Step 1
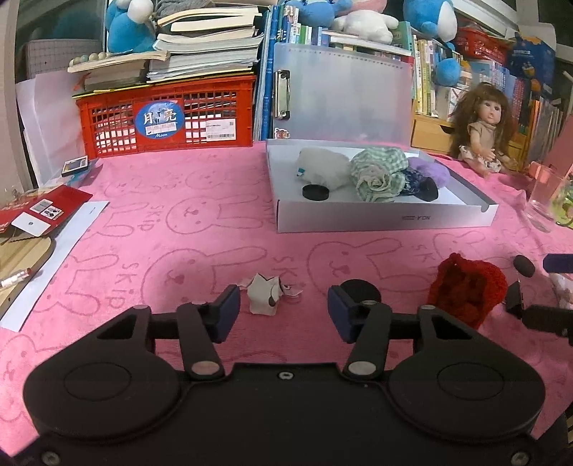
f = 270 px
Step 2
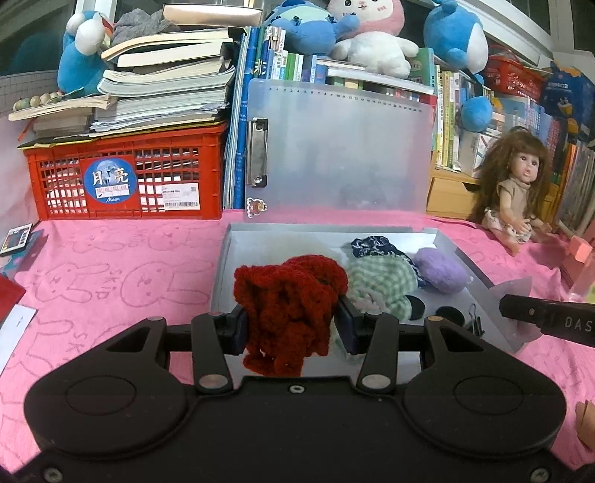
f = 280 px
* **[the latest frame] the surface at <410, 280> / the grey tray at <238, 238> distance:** 8.2 inches
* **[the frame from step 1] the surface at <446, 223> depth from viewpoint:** 10.9 inches
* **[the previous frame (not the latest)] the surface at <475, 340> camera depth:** 2.4 inches
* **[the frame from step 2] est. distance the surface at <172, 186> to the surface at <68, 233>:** 7.8 inches
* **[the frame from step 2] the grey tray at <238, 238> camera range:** 13.3 inches
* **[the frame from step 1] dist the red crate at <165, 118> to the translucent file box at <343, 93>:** 14.5 inches
